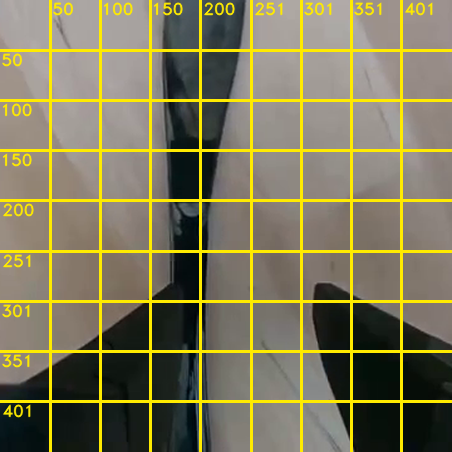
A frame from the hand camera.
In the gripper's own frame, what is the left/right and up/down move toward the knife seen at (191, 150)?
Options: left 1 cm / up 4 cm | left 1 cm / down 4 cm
left 1 cm / up 4 cm
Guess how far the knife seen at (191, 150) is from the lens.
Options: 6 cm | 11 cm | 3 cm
11 cm
